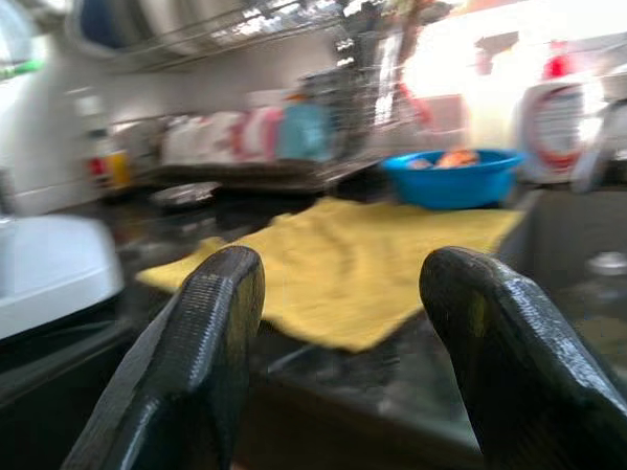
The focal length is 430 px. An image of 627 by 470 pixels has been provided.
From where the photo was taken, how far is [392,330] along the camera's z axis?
256 mm

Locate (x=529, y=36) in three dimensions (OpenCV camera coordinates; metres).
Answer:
(0.284, -0.262, 0.547)

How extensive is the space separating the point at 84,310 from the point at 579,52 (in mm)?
629

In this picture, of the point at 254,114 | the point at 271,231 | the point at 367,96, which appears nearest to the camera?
the point at 271,231

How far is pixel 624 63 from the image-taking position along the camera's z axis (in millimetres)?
508

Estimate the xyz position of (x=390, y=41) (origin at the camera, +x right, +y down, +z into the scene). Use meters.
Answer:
(0.106, -0.266, 0.574)

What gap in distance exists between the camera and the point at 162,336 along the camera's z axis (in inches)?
2.47

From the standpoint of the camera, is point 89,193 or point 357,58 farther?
point 89,193

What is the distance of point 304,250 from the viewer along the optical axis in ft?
1.347

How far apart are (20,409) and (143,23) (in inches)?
24.59

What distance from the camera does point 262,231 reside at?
0.485 meters

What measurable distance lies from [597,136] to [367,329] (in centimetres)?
45.9

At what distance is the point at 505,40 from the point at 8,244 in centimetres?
62.1

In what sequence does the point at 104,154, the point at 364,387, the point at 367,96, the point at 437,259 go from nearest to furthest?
1. the point at 437,259
2. the point at 364,387
3. the point at 367,96
4. the point at 104,154

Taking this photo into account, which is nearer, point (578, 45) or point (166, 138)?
point (578, 45)

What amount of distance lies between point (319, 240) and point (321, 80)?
272 millimetres

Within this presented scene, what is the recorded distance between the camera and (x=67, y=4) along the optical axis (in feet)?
2.220

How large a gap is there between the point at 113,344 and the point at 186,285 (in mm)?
276

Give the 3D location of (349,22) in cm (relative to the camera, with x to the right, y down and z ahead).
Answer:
(4.4, -26.6, 52.2)

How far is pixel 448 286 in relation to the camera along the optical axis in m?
0.090

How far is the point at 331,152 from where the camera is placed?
0.589 m

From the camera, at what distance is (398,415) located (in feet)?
0.635

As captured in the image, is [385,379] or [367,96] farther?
[367,96]
